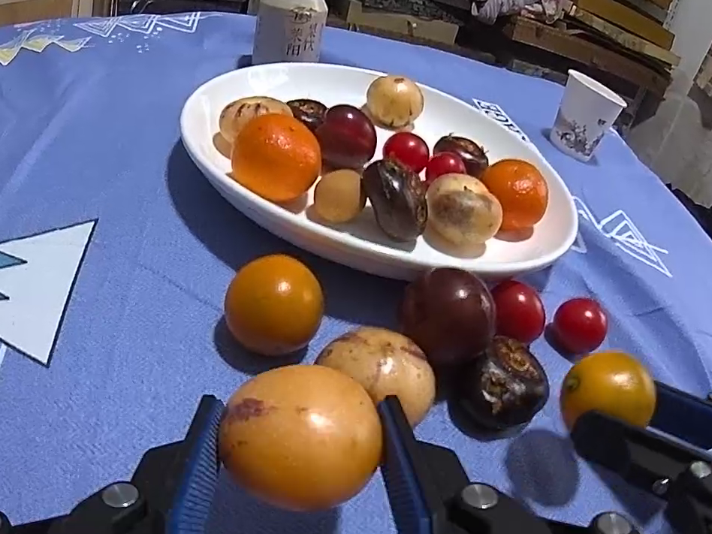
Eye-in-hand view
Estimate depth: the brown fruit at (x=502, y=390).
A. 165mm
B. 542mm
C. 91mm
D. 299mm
A
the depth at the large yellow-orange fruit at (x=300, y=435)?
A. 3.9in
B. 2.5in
A
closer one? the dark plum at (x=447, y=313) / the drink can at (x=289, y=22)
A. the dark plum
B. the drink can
A
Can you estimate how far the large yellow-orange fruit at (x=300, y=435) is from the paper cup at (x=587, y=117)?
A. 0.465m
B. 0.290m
A
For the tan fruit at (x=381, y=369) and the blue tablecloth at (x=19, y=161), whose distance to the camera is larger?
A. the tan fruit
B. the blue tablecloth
B
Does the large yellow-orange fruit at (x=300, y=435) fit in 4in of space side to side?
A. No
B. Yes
B
